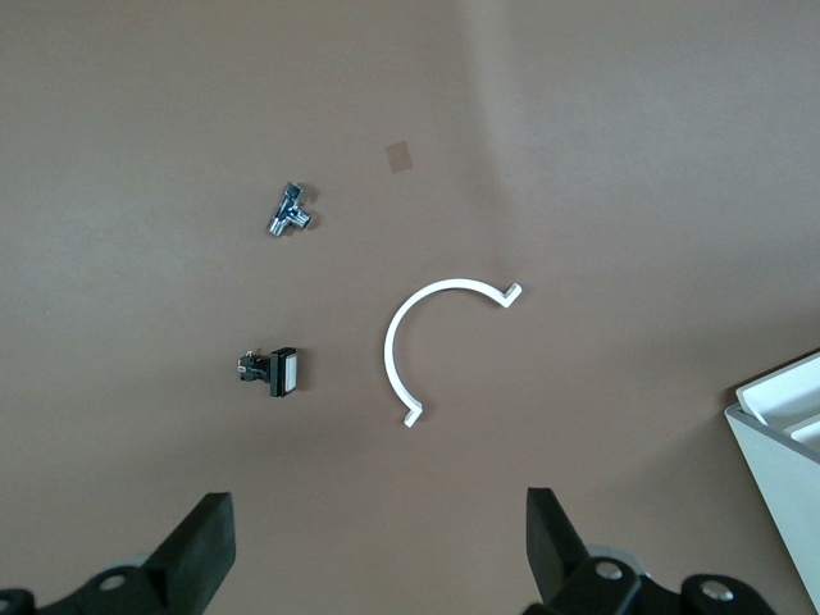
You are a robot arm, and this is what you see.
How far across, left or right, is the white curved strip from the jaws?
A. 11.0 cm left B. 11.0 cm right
B
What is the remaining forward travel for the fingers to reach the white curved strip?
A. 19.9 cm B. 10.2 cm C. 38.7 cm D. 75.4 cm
C
